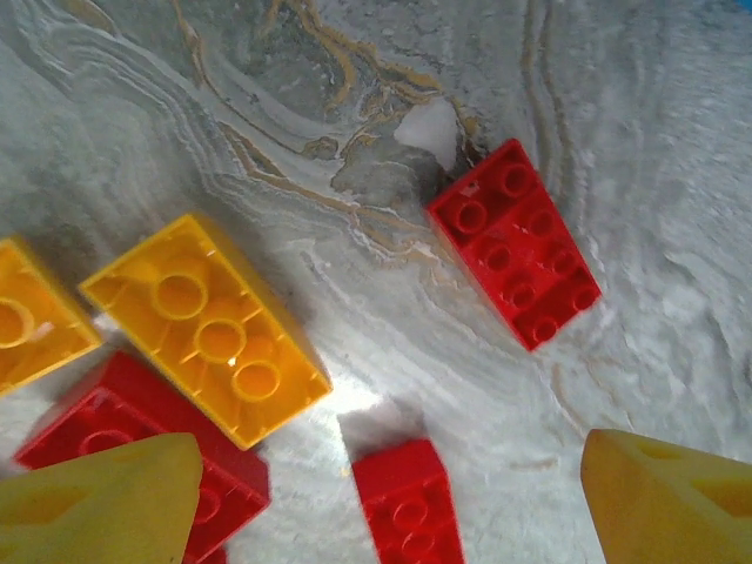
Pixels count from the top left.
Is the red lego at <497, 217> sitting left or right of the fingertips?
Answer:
I'd say right.
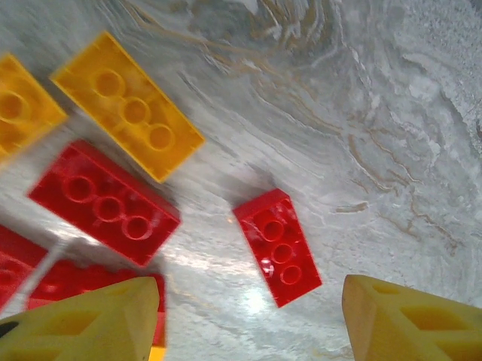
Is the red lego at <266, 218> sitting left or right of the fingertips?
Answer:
I'd say right.
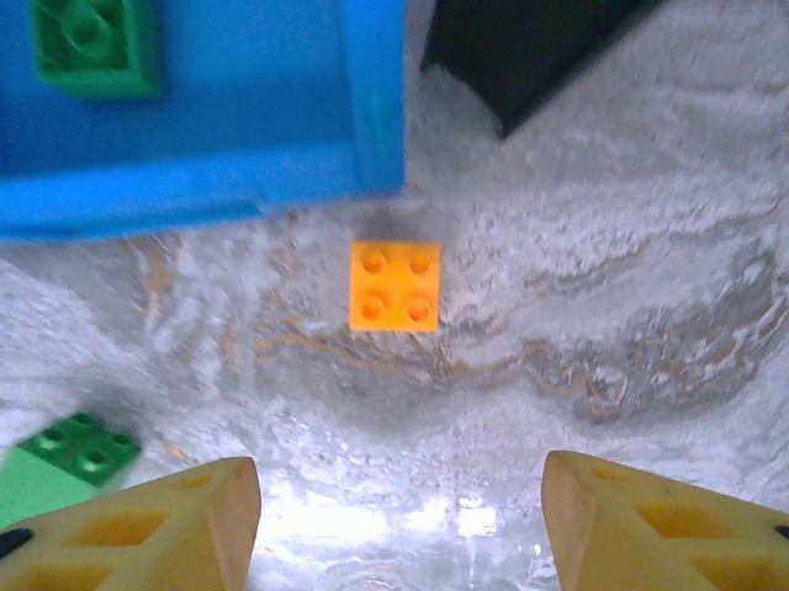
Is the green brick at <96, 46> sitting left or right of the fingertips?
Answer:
I'd say left.
